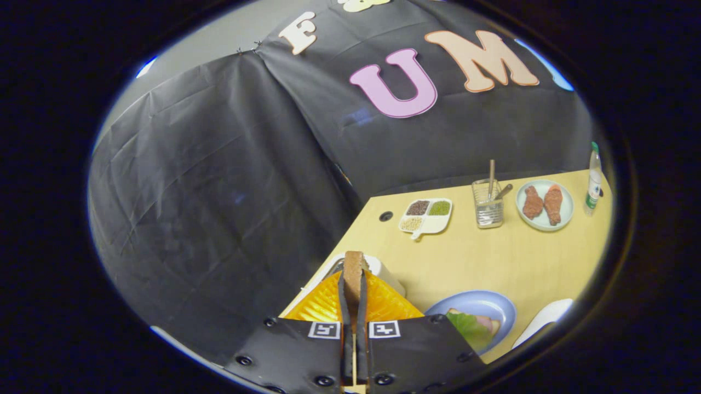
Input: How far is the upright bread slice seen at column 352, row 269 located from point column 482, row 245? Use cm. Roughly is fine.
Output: About 39 centimetres, straight-line.
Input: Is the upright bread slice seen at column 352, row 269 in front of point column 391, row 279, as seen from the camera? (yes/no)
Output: yes
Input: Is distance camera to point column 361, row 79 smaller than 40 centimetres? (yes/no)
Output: no
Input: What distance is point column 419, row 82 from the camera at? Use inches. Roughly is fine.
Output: Estimated at 19 inches.
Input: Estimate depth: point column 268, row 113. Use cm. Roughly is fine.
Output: Looks like 73 centimetres.
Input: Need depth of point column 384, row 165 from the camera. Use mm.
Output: That's 806 millimetres.
